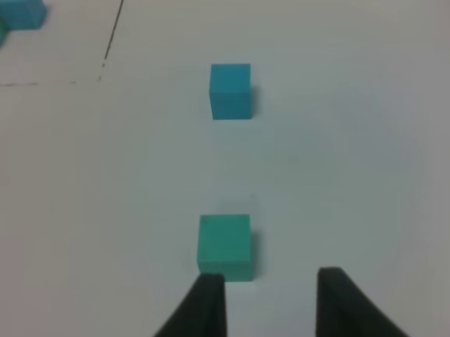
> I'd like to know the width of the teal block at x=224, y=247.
41mm.
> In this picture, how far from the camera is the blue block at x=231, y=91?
452mm.
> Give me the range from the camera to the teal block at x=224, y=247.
353mm.
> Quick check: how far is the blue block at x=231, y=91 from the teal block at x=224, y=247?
168mm.
